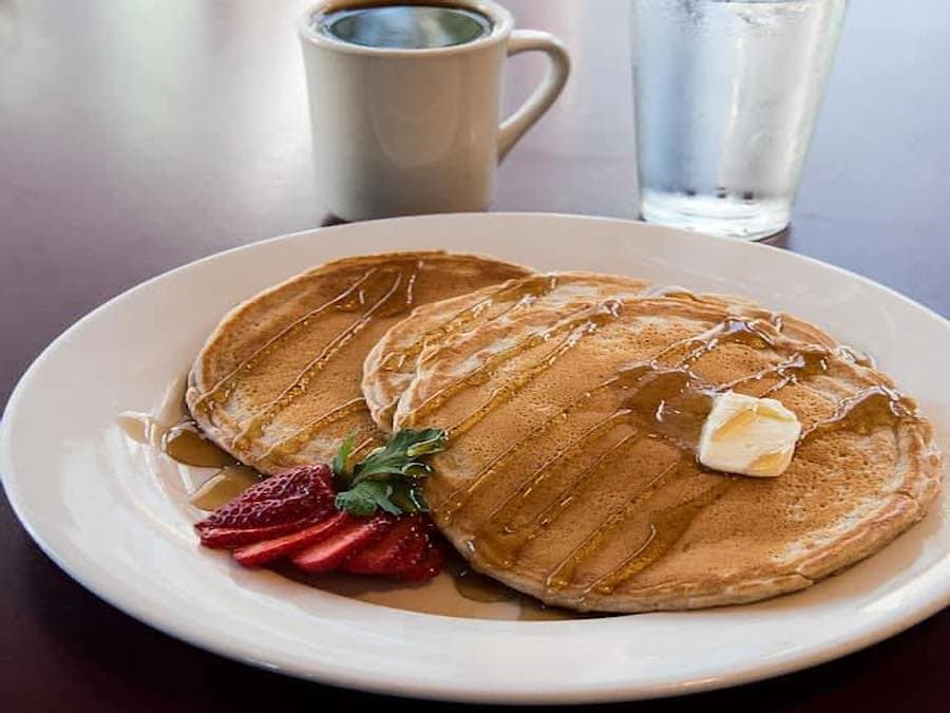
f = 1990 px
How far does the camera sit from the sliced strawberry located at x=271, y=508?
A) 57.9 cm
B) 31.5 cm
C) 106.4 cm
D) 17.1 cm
A) 57.9 cm

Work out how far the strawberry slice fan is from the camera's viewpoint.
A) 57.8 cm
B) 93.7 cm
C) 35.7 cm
A) 57.8 cm

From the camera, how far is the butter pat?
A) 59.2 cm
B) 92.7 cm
A) 59.2 cm

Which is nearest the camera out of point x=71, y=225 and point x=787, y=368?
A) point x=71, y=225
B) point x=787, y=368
B) point x=787, y=368

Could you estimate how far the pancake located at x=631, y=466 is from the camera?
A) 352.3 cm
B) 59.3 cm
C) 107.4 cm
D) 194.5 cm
B) 59.3 cm

